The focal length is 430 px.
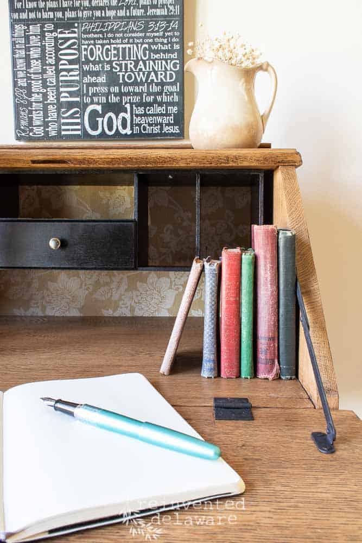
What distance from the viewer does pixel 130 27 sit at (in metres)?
1.19

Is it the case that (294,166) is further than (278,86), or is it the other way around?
(278,86)

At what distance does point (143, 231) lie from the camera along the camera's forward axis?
3.29ft

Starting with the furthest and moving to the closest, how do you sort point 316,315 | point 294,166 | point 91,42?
1. point 91,42
2. point 294,166
3. point 316,315

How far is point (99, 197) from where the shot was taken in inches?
49.7

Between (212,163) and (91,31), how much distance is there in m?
0.65

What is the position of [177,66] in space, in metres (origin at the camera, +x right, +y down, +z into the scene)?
(-0.01, -0.56, 1.19)

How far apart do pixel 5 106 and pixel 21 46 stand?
17 centimetres

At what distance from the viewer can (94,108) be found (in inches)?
48.2

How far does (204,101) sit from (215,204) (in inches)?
14.2

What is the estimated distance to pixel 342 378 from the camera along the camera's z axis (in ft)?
4.24

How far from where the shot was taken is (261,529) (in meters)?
0.38

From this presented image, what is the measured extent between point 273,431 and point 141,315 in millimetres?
779

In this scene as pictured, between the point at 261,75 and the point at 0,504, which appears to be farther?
the point at 261,75

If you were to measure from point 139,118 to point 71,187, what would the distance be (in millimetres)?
278

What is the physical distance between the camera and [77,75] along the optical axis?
1218 millimetres

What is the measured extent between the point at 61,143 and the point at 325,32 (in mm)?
801

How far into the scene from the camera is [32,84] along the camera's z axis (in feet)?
4.04

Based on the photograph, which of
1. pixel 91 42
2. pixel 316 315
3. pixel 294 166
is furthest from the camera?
pixel 91 42

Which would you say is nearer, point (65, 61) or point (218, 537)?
point (218, 537)

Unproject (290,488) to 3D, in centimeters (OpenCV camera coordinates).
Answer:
(11, 22, 43)

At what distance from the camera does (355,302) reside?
127 cm

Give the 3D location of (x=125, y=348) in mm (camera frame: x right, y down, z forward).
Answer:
(-117, 163, 917)
